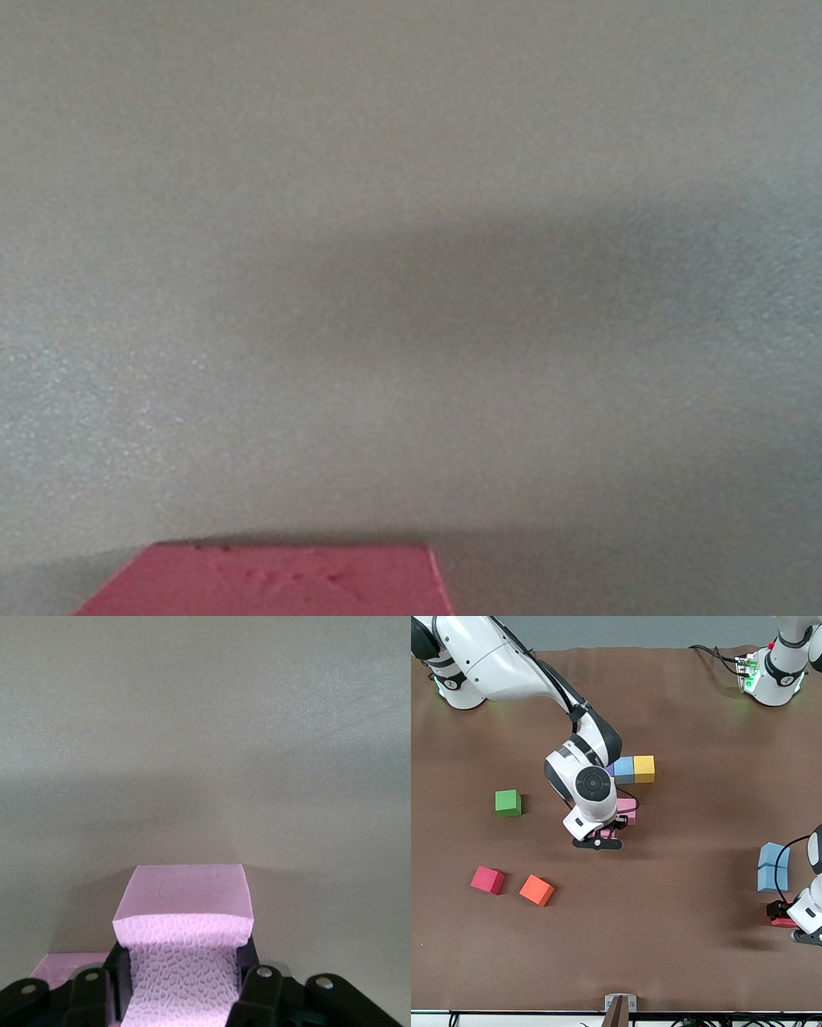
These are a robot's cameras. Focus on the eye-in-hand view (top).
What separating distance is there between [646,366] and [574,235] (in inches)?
1.27

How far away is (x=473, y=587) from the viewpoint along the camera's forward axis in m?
0.192

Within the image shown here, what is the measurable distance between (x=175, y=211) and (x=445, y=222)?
59 mm

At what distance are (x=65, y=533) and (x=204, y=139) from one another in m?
0.091

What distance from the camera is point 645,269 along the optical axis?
19.7 cm

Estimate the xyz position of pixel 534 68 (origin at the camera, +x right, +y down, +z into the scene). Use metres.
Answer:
(0.026, -0.051, 0.198)

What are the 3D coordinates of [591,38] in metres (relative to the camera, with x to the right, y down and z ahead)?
(0.038, -0.058, 0.199)

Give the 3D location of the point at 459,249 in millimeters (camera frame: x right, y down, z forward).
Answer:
(10, -12, 195)

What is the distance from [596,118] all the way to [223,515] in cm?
11.7

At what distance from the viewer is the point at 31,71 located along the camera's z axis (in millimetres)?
193

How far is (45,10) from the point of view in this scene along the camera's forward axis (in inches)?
7.62

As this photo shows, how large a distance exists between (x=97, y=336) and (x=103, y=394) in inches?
0.50

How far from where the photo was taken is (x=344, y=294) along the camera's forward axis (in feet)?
0.636

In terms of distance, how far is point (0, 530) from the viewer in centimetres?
18.8

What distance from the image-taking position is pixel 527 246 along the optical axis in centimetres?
19.6

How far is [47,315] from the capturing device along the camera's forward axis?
0.190 m

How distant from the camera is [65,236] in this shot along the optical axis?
0.191 metres

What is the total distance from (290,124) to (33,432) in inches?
3.44
